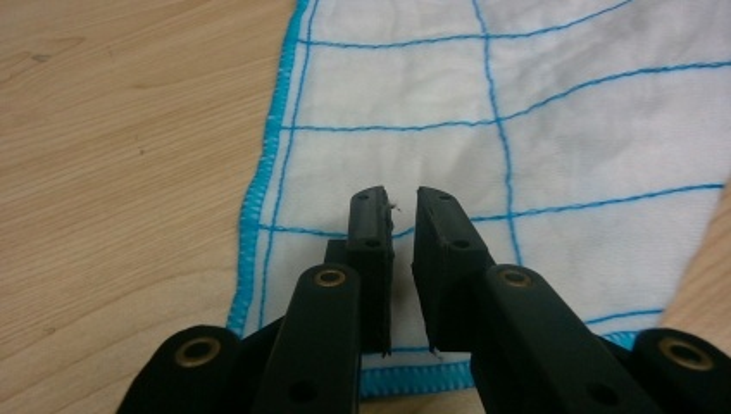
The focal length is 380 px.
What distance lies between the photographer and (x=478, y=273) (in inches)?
2.77

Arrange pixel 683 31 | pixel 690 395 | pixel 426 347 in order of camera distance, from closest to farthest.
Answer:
pixel 690 395 → pixel 426 347 → pixel 683 31

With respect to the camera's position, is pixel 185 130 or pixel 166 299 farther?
pixel 185 130

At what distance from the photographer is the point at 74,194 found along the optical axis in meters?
0.142

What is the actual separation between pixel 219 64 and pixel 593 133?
16.6 cm

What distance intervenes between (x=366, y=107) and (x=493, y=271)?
10.8 cm

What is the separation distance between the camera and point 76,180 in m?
0.145

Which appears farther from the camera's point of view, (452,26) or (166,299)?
(452,26)

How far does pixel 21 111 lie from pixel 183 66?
0.235ft

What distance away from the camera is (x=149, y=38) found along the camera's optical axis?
0.615ft

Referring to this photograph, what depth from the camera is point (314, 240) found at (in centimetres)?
12.8

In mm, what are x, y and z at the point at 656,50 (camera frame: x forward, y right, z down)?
(169, 132, -71)

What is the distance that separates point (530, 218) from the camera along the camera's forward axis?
129 millimetres

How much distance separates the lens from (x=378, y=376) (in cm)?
10.5

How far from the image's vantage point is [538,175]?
5.43 inches

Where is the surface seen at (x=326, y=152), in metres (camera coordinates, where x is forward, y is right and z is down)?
(0.147, -0.015, -0.021)

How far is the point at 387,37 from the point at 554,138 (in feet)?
0.300
